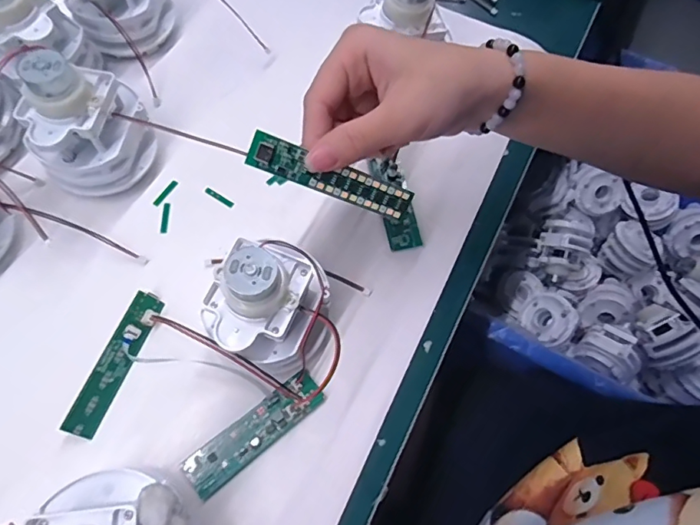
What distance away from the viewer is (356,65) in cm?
23.2

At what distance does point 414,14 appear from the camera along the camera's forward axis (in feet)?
1.015

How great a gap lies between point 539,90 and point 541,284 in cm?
50.1

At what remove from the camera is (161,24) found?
14.18 inches

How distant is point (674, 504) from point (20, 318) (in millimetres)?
373

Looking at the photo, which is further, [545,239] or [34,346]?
[545,239]

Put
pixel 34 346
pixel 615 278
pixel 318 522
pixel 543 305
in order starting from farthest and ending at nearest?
pixel 615 278, pixel 543 305, pixel 34 346, pixel 318 522

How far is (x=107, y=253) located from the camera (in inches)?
11.81

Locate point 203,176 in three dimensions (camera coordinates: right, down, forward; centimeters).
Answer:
(-9.9, -5.8, 33.1)

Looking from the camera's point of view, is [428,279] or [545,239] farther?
[545,239]

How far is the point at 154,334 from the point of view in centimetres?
28.6

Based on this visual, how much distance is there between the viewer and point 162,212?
320 millimetres

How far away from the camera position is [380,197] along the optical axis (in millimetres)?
255

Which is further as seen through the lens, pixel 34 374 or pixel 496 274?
pixel 496 274

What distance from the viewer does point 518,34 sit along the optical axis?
15.84 inches

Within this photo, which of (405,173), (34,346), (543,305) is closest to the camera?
(34,346)

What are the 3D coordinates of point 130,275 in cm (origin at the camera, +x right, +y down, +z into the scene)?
(-13.6, 0.8, 30.1)

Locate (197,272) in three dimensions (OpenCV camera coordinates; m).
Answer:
(-0.096, 0.006, 0.306)

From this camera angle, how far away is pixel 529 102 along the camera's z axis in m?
0.250

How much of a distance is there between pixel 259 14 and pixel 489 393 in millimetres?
413

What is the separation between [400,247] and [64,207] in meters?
0.218

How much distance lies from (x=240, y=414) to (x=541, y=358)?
33.4cm

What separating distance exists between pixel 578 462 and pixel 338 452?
20.2 cm
